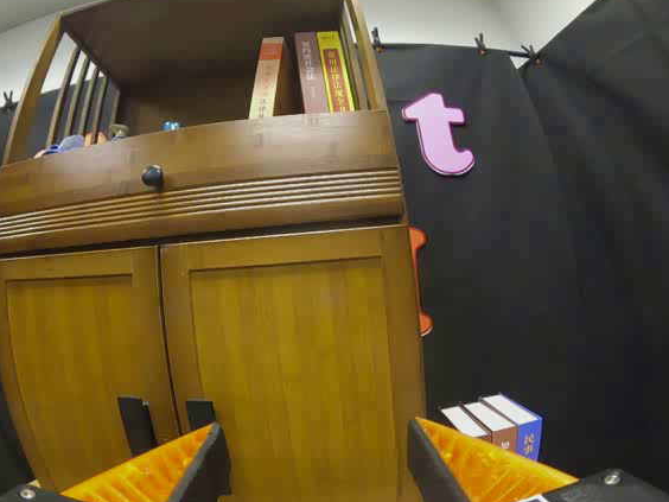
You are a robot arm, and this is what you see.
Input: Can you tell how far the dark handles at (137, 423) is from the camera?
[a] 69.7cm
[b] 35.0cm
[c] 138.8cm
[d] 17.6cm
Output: b
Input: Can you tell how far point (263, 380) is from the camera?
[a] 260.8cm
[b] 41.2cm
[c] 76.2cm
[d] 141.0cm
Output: b
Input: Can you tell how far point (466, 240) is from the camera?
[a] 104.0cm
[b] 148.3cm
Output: a
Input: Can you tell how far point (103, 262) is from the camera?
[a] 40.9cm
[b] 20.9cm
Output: a
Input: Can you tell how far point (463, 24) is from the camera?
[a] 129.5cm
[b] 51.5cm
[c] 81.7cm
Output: a
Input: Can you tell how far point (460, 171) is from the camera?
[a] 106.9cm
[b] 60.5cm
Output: a
